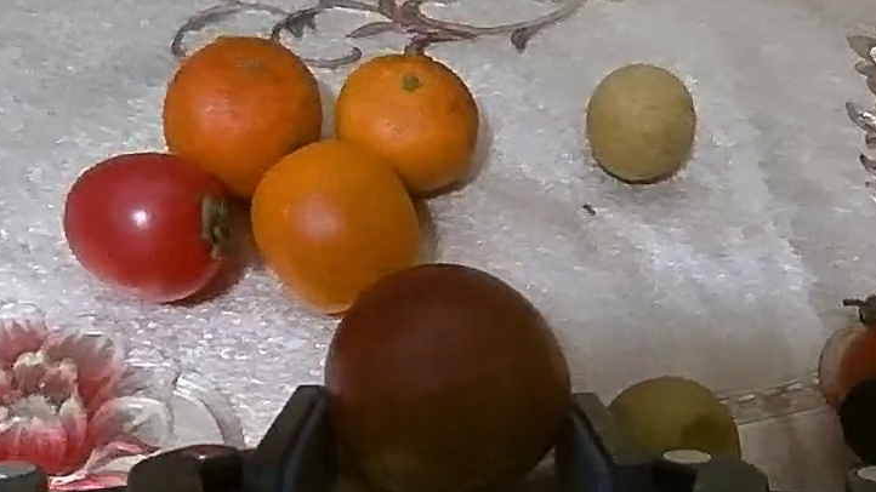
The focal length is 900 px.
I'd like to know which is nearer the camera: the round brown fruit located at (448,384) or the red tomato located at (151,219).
The round brown fruit
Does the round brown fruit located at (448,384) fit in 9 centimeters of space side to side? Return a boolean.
True
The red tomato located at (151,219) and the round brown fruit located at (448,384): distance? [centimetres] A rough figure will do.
7 centimeters
